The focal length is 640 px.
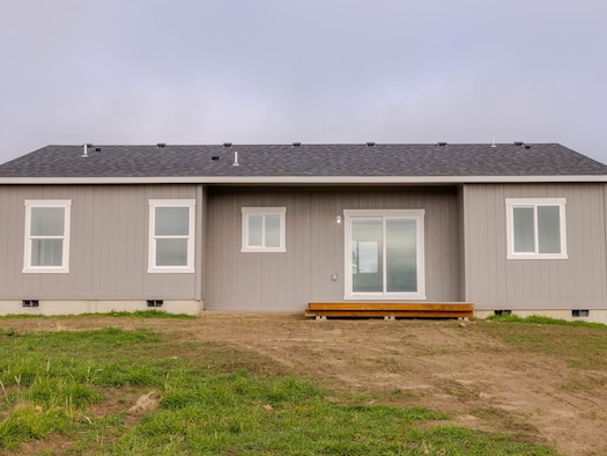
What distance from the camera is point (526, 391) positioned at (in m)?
6.92

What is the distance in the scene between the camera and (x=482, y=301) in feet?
44.7

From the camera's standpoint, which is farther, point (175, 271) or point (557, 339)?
point (175, 271)

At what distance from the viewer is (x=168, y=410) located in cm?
578

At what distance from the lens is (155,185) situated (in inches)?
557

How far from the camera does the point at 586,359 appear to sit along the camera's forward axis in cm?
909

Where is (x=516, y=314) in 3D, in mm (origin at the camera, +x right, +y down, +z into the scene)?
(4555, 1844, 13558)

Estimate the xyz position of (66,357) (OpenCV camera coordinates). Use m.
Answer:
(-2.90, 1.58, 7.81)

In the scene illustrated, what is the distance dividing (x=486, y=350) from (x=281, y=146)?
31.2ft

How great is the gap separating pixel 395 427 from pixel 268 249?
31.4ft

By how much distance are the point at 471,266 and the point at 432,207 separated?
1.77m

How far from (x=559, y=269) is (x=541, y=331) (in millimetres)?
2536

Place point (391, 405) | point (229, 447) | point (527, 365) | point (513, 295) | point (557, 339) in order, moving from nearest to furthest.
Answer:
point (229, 447) < point (391, 405) < point (527, 365) < point (557, 339) < point (513, 295)

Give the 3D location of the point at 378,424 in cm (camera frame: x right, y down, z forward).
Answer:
(64, 168, 543)

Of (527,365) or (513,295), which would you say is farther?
(513,295)

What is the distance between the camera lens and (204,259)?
14.4 metres

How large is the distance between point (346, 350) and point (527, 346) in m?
3.06

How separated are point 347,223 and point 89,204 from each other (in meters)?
5.82

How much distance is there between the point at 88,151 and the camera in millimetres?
16864

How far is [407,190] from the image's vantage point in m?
14.8

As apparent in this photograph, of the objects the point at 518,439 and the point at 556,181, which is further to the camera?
the point at 556,181

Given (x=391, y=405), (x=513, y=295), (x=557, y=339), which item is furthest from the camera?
(x=513, y=295)

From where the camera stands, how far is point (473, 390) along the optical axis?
6.86 m
